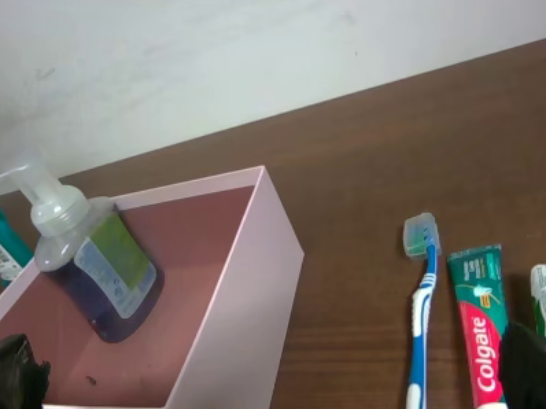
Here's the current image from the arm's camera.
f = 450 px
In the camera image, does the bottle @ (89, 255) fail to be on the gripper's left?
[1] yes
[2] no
2
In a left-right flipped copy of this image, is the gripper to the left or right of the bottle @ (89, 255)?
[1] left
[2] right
1
